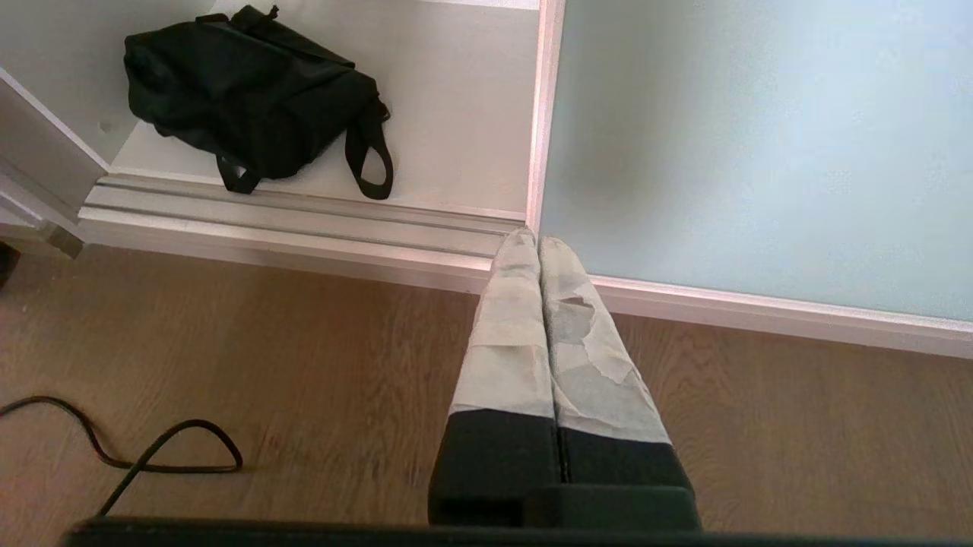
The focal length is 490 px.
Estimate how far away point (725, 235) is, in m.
0.56
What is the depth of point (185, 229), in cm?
75.8
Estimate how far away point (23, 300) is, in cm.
78.1
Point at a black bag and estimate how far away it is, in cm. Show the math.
Pixel: (251, 91)
Opposite edges: (127, 93), (386, 105)
Apparent span = √((386 − 127)² + (105 − 93)²) = 259 px
True span ≈ 39.9 cm
Distance from the camera = focal length × true span / apparent span = 490 × 39.9 / 259 = 75.5 cm
